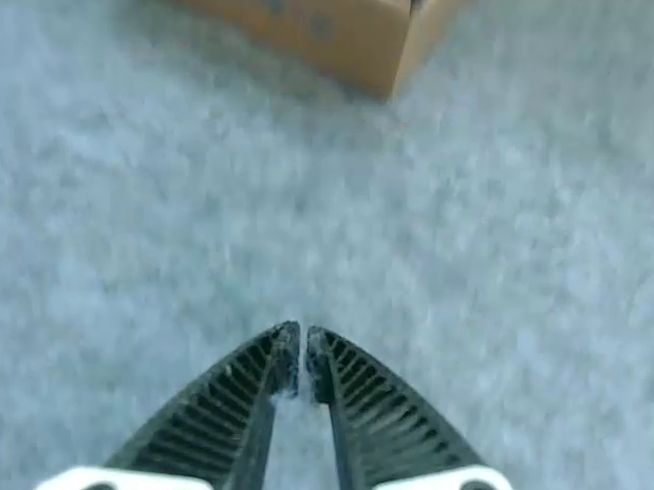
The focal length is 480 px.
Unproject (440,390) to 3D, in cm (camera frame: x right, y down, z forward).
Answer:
(3.7, 4.8, 15.7)

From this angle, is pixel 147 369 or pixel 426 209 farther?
pixel 426 209

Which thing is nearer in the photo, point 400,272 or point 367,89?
point 400,272

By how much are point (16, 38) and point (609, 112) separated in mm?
273

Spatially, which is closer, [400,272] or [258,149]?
[400,272]

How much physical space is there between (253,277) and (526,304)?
9.9 cm

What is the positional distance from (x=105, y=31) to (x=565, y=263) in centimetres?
22.6

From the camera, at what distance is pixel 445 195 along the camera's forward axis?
0.191 m

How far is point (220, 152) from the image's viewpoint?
19.7 centimetres

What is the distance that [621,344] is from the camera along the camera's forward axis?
166 millimetres

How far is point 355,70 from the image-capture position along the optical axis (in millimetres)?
206

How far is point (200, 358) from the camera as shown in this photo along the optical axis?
0.523ft

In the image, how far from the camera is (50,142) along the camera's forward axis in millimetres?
195

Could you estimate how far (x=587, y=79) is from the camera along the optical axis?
0.735ft

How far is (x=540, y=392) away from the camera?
15.8 centimetres

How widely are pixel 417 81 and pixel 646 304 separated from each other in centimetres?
13.1

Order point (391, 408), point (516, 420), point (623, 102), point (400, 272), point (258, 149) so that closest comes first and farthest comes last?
1. point (391, 408)
2. point (516, 420)
3. point (400, 272)
4. point (258, 149)
5. point (623, 102)

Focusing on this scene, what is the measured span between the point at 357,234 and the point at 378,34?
7.8 cm

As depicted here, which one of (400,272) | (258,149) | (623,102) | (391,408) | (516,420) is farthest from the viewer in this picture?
(623,102)

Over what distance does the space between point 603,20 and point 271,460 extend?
10.33 inches

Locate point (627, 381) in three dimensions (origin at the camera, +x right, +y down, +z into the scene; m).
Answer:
(0.102, 0.047, 0.160)

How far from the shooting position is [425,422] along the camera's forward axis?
0.089 metres

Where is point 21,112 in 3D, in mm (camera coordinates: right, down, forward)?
(-127, -55, 201)
